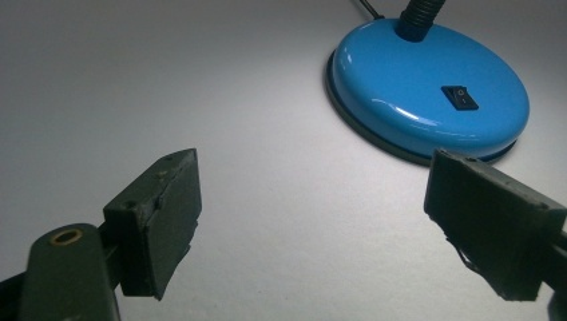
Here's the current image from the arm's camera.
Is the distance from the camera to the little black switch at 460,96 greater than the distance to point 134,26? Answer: no
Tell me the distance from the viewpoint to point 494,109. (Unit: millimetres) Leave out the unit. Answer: 184
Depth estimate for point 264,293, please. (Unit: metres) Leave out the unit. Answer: 0.125
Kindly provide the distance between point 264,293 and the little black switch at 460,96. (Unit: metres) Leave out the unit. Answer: 0.167
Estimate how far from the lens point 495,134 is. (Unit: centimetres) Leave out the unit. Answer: 17.4
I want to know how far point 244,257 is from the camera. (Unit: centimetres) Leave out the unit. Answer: 13.3
